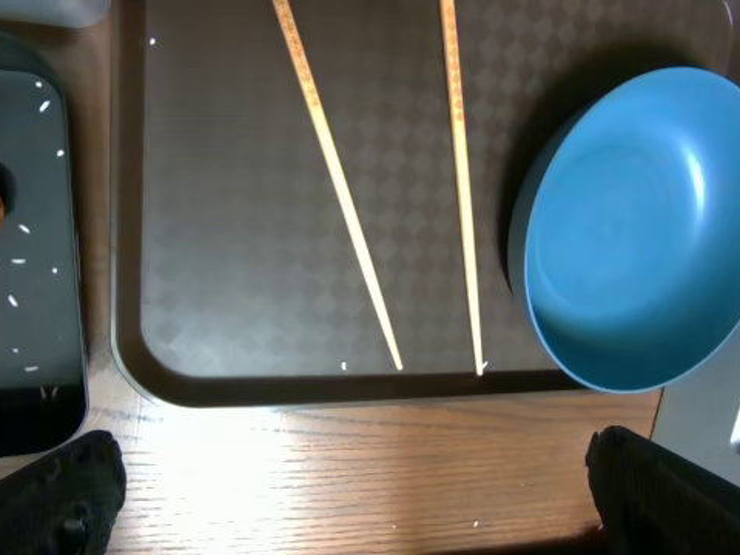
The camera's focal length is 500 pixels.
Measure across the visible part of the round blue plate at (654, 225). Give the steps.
Physical size ≈ 20.0 cm
Edges: (593, 388), (711, 73)
Apparent size = sqrt((711 - 593)^2 + (388 - 73)^2) = 336 px
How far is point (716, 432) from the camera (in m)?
0.369
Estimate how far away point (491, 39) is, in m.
0.294
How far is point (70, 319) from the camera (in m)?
0.262
